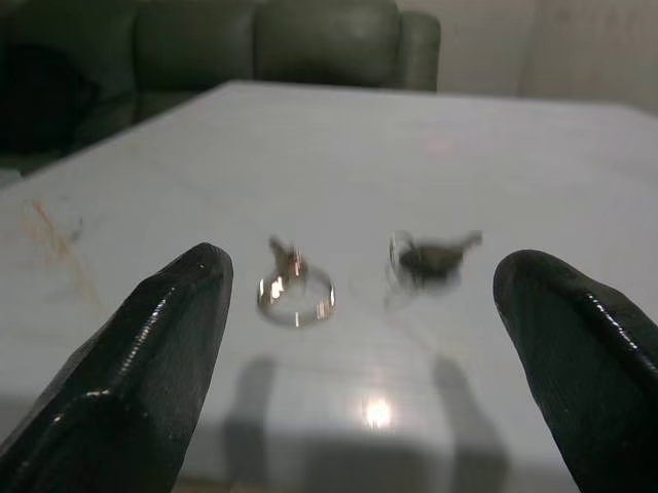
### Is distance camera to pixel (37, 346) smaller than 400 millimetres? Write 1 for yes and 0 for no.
1

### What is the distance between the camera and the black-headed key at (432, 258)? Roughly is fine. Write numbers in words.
Two hundred fifty-four millimetres.

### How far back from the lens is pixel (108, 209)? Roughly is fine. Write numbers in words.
Three hundred thirty-seven millimetres.

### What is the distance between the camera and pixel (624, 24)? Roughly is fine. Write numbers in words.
Nine hundred seventy-two millimetres.

